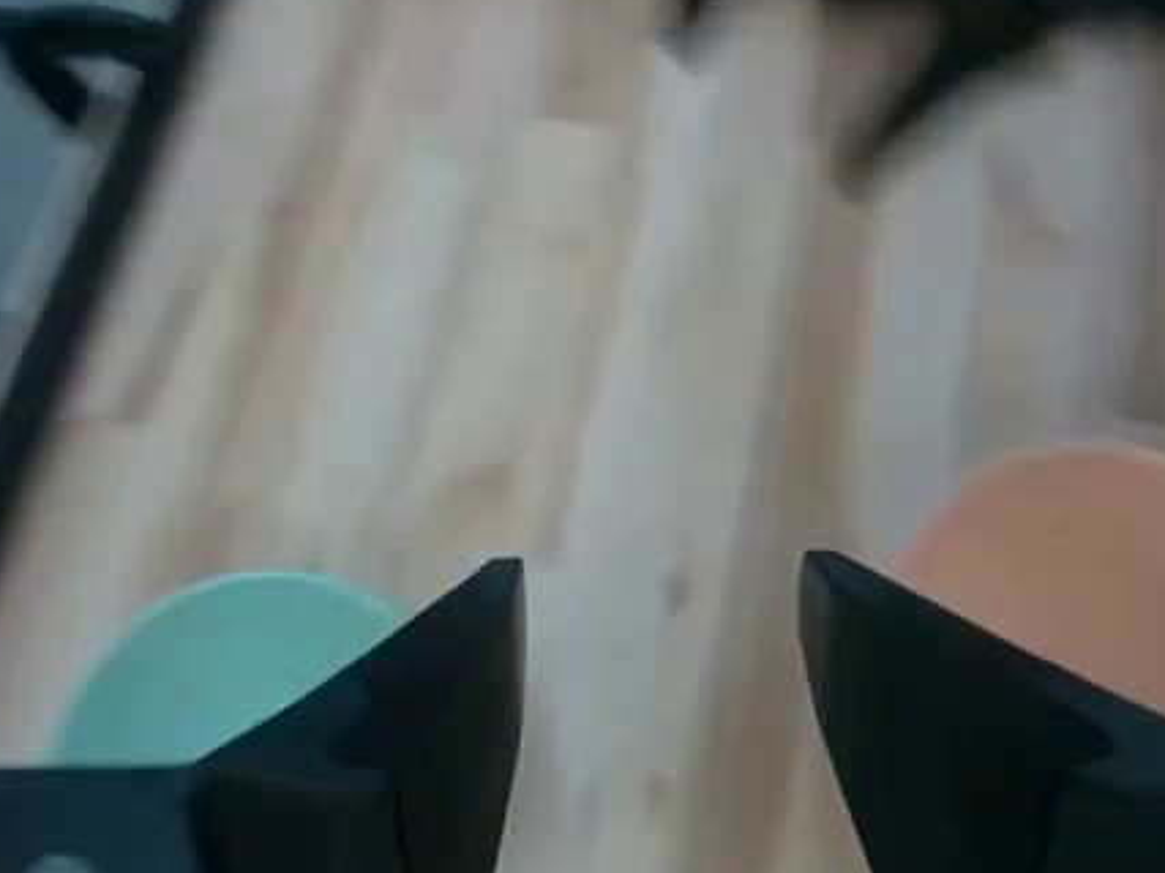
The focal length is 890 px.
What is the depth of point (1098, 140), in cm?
40.0
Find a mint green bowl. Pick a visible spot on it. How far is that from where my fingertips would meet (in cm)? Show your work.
Where the fingertips would meet: pixel (657, 594), depth ≈ 11.0 cm
Mint green bowl: pixel (244, 639), depth ≈ 32.4 cm
Ahead = object depth - fingertip depth = 32.4 - 11.0 = 21.4 cm
Right of the fingertips ≈ -13.2 cm
Down from the fingertips ≈ 5.4 cm
Distance = sqrt(ahead^2 + right^2 + down^2) = sqrt(21.4^2 + (-13.2)^2 + 5.4^2) = 25.7 cm
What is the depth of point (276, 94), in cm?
45.8
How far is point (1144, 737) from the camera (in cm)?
6.2
